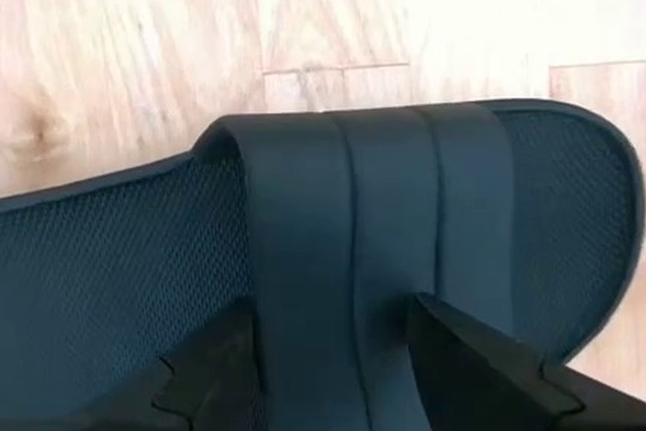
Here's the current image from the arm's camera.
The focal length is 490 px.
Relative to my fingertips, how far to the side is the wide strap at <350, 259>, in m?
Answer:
0.005 right
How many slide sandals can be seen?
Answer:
One.
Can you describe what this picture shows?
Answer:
A dark blue slide sandal with a textured footbed and a broad, grooved strap lies on a light wood-look floor. Two black gripper fingers reach in from the bottom of the view, on either side of part of the strap.
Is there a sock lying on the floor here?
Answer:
No, there isn't.
